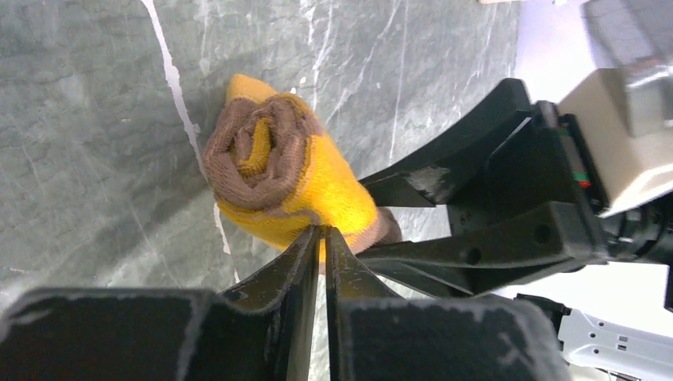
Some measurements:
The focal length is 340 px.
Input: is the towel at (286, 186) more right than the gripper fingers
[A] No [B] Yes
Output: [A]
